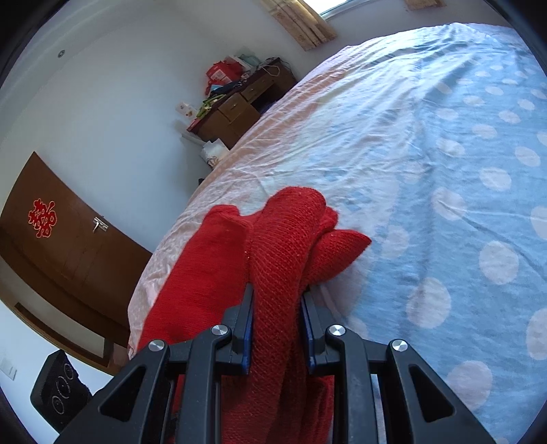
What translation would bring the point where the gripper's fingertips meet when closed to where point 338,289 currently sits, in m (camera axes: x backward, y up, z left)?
(-0.017, -0.003, -0.046)

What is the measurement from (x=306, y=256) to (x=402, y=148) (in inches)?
6.77

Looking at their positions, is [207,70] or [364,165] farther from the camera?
[207,70]

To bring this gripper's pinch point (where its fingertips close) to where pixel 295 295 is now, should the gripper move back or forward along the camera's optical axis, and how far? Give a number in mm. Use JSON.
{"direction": "back", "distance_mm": 35}

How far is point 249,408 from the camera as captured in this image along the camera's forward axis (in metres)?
0.070

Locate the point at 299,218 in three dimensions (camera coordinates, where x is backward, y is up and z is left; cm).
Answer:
(-11.5, 0.9, -1.4)

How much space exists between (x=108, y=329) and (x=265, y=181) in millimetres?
2539

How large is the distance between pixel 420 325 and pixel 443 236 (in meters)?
0.062

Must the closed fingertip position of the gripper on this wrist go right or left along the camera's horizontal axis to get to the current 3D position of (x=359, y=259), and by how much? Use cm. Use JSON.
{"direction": "right", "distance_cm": 6.3}

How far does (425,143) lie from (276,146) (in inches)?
10.81

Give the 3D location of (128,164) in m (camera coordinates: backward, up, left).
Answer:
(-1.608, 0.695, 1.415)

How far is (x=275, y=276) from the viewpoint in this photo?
9.6 cm

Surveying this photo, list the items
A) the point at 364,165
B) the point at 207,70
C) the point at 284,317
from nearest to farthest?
the point at 284,317 → the point at 364,165 → the point at 207,70

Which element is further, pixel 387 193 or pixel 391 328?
pixel 387 193

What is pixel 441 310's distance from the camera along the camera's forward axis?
8.7cm

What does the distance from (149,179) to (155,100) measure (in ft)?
2.839

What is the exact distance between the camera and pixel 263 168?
0.356 metres

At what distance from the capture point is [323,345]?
0.071 m

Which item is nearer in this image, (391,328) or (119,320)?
(391,328)

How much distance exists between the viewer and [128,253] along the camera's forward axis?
1.653m

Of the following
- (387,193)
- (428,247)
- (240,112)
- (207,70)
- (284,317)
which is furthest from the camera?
(207,70)

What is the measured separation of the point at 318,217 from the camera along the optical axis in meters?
0.120

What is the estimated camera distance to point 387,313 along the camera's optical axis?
0.368 ft

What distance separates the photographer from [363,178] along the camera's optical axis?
19.4 centimetres

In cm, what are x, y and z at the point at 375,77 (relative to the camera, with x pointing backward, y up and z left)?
(-32.1, 34.1, -21.8)

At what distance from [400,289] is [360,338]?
0.217ft

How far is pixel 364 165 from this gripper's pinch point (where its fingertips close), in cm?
16.5
